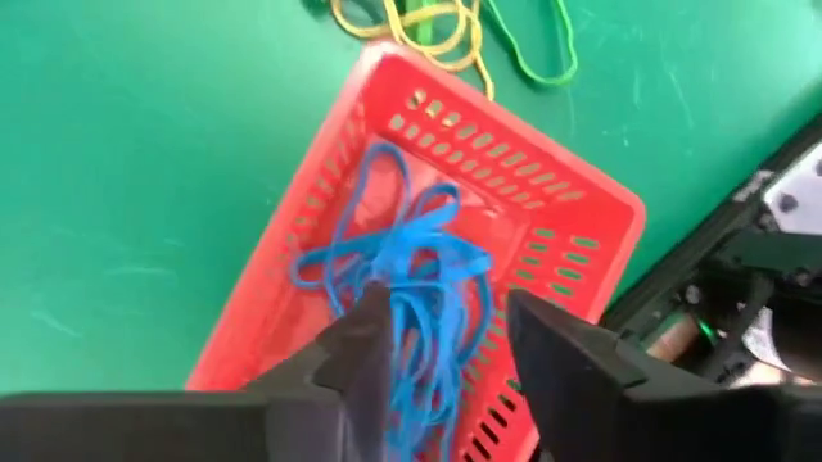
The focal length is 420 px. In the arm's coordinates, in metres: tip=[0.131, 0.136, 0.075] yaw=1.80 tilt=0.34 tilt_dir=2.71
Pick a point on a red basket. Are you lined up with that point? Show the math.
Red basket: at (565, 218)
Where the gripper would land: (410, 264)
Offset right in the picture ≈ 0.064 m
Offset up in the picture ≈ 0.018 m
Picture right, in the arm's axes = (cos(yaw), sin(yaw)) = (cos(1.80), sin(1.80)) = (-0.227, 0.974)
Picture up, in the arm's axes = (-sin(yaw), cos(yaw)) = (-0.974, -0.227)
Move = offset right × picture right + offset up × picture up = 0.064 × (-0.227, 0.974) + 0.018 × (-0.974, -0.227) = (-0.032, 0.058) m
Target = tip + move = (0.131, 0.136) + (-0.032, 0.058) = (0.099, 0.194) m
Distance to move = √((-0.032)² + 0.058²) = 0.066 m
Lined up (within 0.02 m)? 0.066 ≥ 0.02, so no
